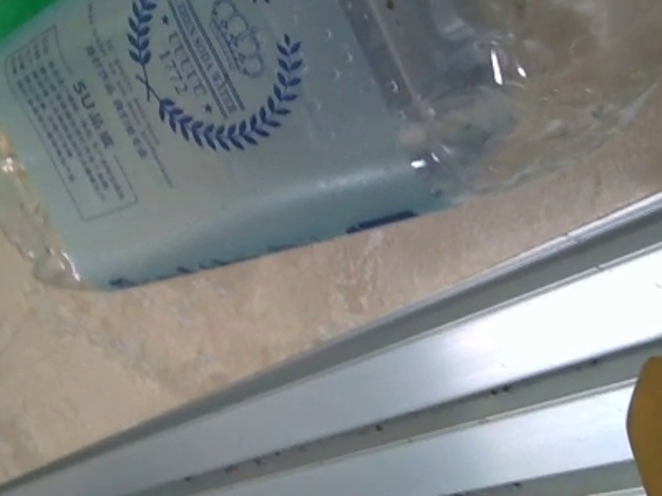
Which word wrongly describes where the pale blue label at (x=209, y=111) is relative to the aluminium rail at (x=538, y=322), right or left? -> Right.
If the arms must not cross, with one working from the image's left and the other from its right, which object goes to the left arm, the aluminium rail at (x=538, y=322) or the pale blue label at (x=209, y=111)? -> The pale blue label.
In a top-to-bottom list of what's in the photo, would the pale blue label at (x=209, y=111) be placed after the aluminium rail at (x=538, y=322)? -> No.
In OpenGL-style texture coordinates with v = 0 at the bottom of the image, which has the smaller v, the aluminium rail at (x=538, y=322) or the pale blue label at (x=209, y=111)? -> The aluminium rail.
